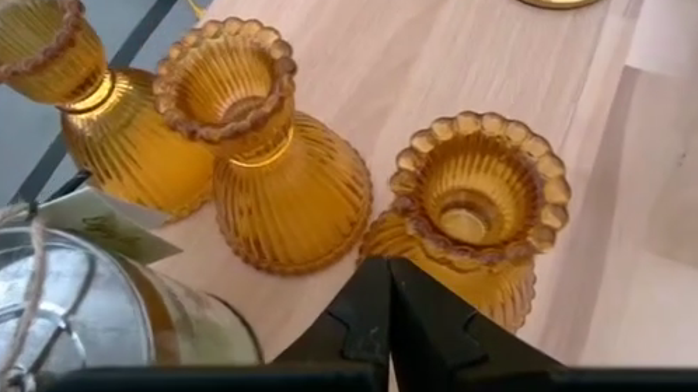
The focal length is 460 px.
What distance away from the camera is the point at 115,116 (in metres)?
0.16

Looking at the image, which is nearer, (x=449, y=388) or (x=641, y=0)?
(x=449, y=388)

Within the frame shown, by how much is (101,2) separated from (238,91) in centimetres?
185.8

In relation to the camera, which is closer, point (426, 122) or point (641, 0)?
point (426, 122)

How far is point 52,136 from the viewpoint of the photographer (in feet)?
4.70

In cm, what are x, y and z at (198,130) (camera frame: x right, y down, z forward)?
(-4.1, -1.8, 12.4)

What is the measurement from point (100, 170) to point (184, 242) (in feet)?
0.15

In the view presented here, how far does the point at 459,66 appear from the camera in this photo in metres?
0.22

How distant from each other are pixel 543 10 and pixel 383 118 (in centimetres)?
10.0

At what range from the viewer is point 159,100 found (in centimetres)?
12.4

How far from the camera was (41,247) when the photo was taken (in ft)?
0.35

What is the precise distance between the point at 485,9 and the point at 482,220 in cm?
14.8

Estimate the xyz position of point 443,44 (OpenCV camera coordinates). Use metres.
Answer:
(0.047, -0.075, 0.225)

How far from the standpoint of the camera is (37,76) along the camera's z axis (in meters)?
0.13

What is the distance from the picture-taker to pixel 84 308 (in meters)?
0.11

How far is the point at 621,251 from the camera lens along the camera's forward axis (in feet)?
1.05

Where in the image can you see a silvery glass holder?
(35,331)

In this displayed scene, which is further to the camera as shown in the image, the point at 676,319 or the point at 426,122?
the point at 676,319
